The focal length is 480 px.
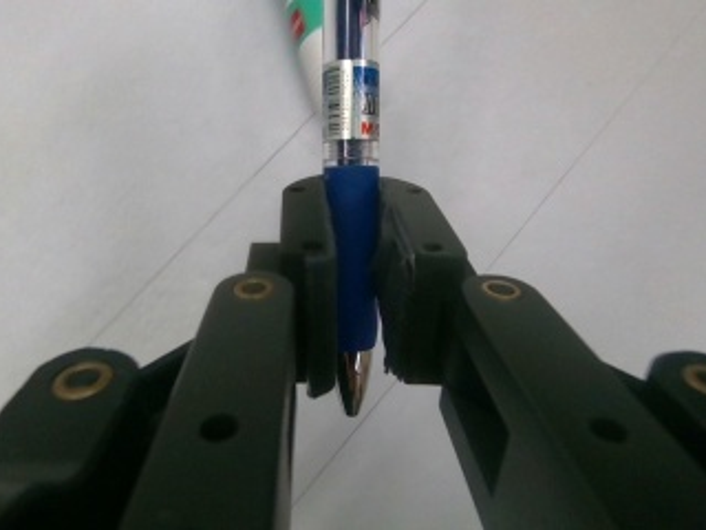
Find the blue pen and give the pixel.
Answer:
(354, 221)

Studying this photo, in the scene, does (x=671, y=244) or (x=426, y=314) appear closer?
(x=426, y=314)

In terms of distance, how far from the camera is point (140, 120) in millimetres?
187

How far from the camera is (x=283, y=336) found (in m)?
0.07

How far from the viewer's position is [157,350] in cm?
17.0

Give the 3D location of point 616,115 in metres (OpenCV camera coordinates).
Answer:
(0.108, -0.061, 0.204)

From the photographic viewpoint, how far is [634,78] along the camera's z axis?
208mm

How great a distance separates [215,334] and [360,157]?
46mm

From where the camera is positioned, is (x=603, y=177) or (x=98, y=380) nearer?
(x=98, y=380)

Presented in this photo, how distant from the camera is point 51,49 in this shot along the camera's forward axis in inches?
7.49

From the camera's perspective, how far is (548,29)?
210 millimetres

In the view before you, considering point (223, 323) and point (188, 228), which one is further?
point (188, 228)

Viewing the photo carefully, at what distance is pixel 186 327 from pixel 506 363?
5.39 inches

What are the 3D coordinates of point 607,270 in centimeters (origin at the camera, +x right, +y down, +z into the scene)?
(9.7, 0.2, 19.0)

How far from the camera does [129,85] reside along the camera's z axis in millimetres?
190

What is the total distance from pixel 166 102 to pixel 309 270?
0.15m

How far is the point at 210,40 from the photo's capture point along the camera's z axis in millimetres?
197
